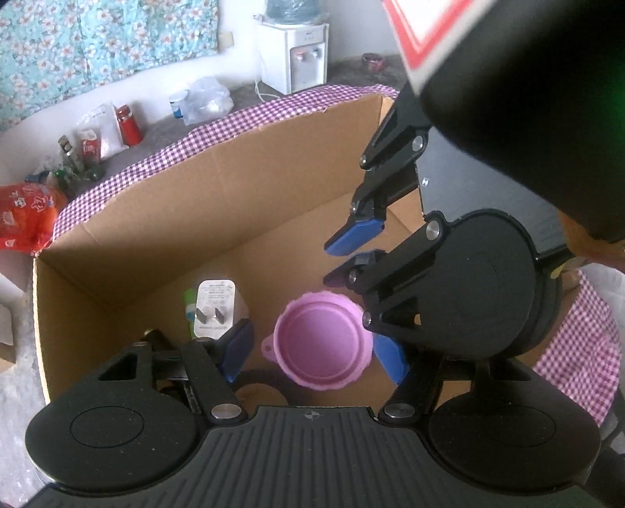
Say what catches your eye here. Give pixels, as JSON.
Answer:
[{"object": "purple checked cloth", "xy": [187, 141]}, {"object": "cardboard box", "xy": [164, 203]}]

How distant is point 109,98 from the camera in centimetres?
85.3

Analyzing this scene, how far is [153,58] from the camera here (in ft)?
2.802

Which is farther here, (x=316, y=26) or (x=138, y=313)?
(x=316, y=26)

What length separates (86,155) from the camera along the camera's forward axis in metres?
0.884

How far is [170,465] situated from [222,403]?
0.078 ft

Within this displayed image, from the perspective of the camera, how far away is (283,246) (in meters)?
0.274

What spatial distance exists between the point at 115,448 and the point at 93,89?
1324 millimetres

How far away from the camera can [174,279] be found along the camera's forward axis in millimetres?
251

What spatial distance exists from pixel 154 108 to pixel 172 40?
337 mm

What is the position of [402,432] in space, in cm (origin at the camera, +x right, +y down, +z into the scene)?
(1.9, 3.8, 5.4)

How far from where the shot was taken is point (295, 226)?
11.17 inches

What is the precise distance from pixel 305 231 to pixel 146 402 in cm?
23.4

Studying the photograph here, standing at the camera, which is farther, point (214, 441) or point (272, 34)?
point (272, 34)

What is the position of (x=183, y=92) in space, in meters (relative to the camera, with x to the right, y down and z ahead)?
(-0.586, -0.731, 1.036)

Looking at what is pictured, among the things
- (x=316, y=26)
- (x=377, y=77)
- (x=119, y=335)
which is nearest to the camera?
(x=119, y=335)

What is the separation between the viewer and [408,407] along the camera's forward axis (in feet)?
0.205

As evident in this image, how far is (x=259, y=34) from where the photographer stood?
0.988m
